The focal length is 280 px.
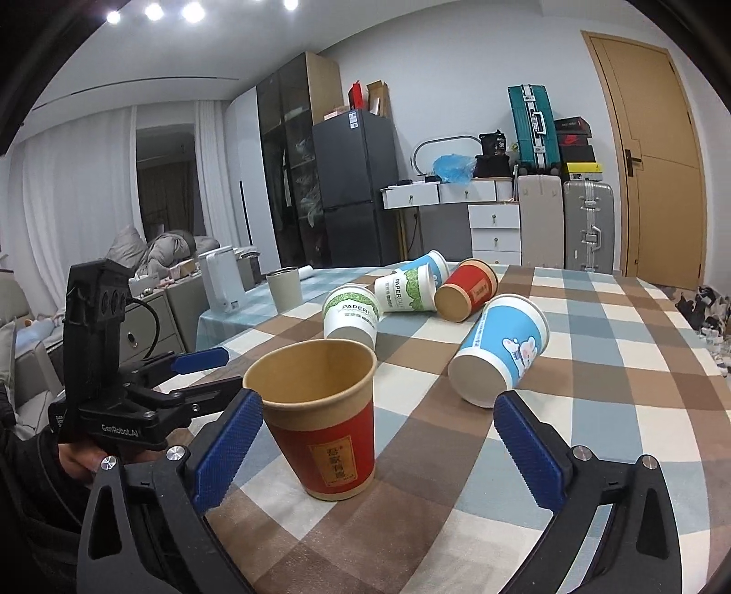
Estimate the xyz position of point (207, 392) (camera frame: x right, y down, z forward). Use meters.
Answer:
(-0.103, 0.047, 0.142)

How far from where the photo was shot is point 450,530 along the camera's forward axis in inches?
4.63

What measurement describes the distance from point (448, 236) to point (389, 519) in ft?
7.729

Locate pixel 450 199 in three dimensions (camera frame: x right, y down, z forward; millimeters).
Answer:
(498, -789, 1754)

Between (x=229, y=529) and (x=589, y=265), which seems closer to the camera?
(x=229, y=529)

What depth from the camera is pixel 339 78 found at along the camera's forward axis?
2.157 metres

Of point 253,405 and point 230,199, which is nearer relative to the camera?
point 253,405

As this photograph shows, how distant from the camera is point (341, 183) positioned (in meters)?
2.097

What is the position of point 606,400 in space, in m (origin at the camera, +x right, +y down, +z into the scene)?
(0.199, 0.074, 0.174)

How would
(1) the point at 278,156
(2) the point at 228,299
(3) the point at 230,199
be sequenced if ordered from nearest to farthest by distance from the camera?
1. (2) the point at 228,299
2. (1) the point at 278,156
3. (3) the point at 230,199

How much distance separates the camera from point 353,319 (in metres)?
0.287

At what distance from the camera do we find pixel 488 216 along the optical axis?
5.477 ft

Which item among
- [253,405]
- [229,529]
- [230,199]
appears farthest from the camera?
[230,199]

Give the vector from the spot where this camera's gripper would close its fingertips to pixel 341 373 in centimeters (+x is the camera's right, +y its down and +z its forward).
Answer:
(-2.4, 0.0, 4.3)

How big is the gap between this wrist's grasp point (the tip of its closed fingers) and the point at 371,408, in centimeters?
1.7

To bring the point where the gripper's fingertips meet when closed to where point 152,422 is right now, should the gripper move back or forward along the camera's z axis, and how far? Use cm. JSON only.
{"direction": "back", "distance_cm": 3.2}

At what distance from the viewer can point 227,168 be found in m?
2.786

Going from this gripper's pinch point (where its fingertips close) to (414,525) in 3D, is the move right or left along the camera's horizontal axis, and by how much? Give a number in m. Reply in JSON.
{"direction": "right", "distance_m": 0.020}

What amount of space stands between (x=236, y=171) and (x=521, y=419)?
3.634m

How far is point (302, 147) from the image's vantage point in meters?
2.256

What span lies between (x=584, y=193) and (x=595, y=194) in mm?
73

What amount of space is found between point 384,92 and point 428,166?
35.62 inches

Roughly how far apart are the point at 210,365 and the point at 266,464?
11.4cm

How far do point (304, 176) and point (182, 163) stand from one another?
2.763m

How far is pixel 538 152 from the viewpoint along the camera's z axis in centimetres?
134.4

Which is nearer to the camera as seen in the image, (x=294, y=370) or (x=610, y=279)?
(x=294, y=370)

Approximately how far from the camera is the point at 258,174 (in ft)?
8.524
